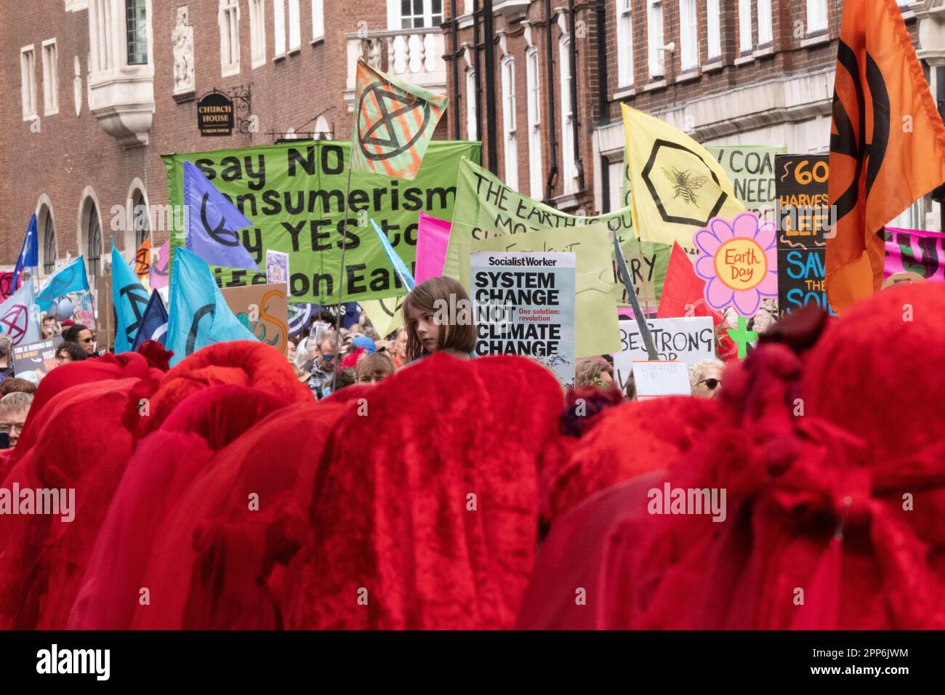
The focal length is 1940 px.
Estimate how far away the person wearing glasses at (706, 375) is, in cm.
938.3
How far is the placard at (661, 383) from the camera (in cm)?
957.0
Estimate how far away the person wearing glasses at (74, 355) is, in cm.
1150.0
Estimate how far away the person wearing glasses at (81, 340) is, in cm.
1333.6
